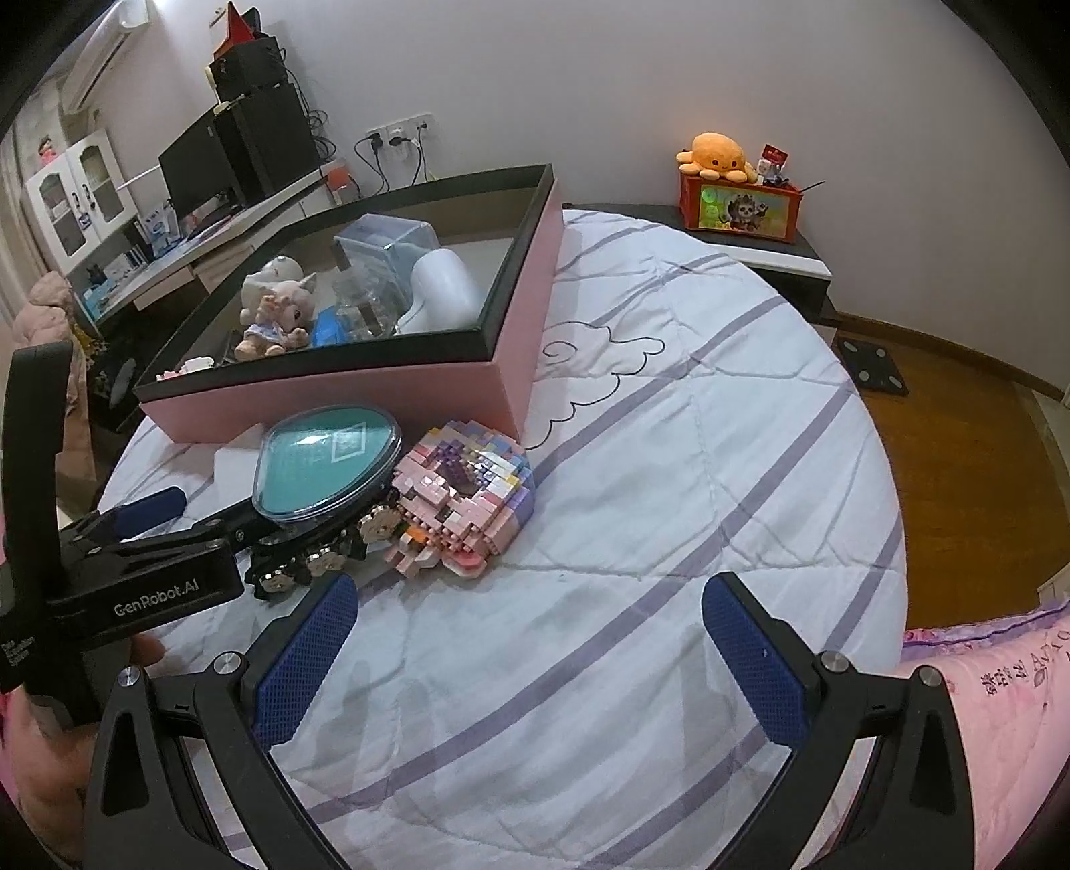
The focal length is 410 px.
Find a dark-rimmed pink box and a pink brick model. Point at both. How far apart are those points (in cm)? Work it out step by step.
Dark-rimmed pink box: at (499, 219), depth ≈ 30.3 cm
Pink brick model: at (466, 484), depth ≈ 14.3 cm
Difference in the image plane ≈ 20.9 cm
Depth difference = 30.3 − 14.3 = 16.0 cm
Straight-line distance = √(difference in the image plane² + depth difference²) = √(20.9² + 16.0²) = 26.3 cm
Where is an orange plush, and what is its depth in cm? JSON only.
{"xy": [715, 155], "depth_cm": 74.1}
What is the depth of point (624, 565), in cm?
13.5
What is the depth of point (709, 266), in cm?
23.7
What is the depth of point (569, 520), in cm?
14.9
